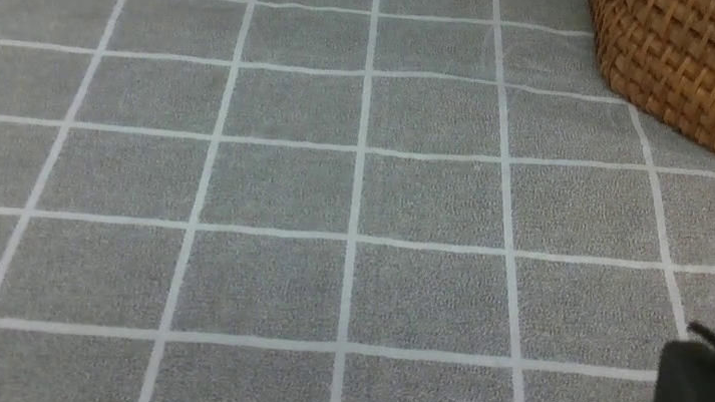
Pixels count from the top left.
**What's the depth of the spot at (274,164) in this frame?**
Depth: 0.298 metres.

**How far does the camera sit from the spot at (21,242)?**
I'd estimate 0.270 metres.

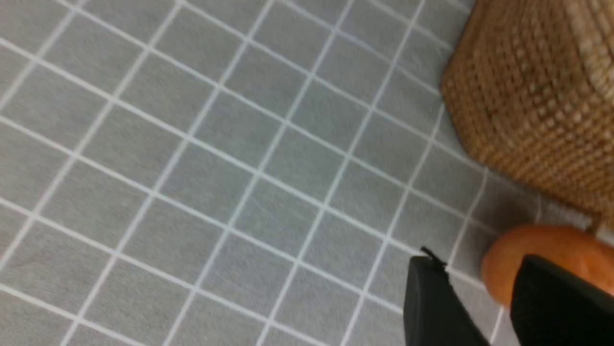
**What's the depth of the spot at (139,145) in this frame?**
Depth: 0.259 metres.

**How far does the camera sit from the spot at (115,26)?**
I'd estimate 0.269 metres.

